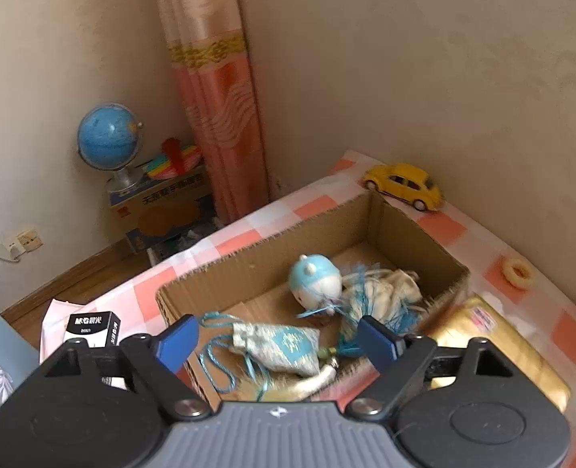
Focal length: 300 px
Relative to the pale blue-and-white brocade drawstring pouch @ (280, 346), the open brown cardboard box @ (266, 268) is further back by 5.2 cm.
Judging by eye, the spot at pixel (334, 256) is 31.9 cm from the camera.
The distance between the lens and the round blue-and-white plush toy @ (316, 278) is 24.9 cm.
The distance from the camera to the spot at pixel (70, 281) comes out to 101.2 cm.
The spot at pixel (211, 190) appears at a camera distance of 96.3 cm.
